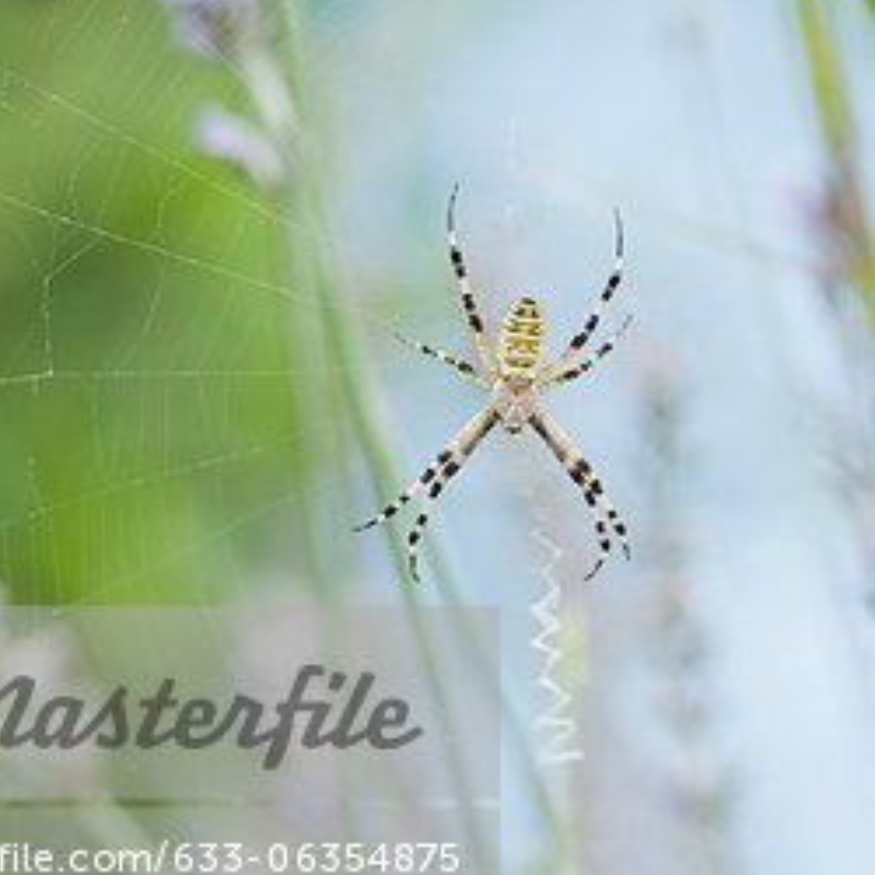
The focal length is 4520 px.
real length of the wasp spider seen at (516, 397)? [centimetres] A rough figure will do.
about 4 centimetres
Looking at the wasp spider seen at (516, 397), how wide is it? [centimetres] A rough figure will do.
about 2 centimetres
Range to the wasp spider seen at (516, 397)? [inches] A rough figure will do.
about 17 inches
